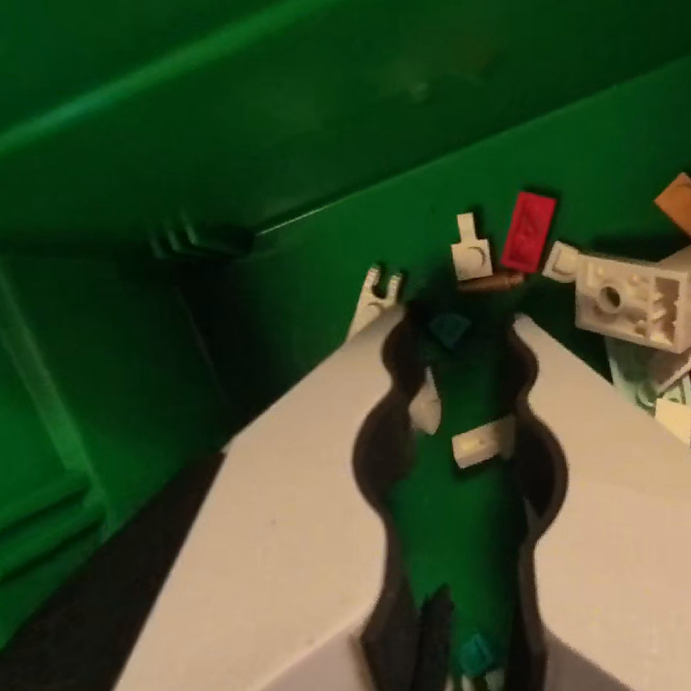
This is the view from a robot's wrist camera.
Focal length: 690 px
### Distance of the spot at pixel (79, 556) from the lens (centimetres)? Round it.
12 centimetres

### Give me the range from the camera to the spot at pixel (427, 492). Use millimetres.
159 millimetres

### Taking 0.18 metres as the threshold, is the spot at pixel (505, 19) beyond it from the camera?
nope

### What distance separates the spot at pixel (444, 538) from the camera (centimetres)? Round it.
16 centimetres

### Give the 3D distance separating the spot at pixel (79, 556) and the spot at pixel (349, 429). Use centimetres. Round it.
5 centimetres

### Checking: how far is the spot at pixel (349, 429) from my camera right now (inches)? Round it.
4 inches

